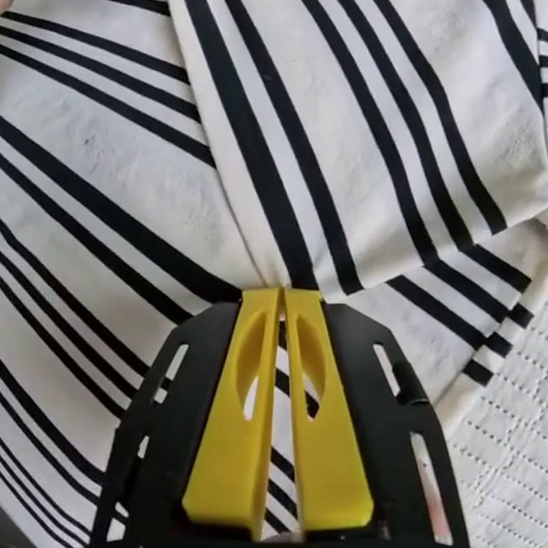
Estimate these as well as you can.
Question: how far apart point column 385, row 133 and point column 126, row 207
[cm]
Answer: 13.0 cm.

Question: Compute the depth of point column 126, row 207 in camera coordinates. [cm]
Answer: 17.7 cm.

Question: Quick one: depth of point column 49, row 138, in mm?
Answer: 196 mm.

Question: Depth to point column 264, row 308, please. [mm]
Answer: 111 mm.

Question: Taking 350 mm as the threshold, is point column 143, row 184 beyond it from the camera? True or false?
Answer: False.

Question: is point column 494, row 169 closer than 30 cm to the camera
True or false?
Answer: True.

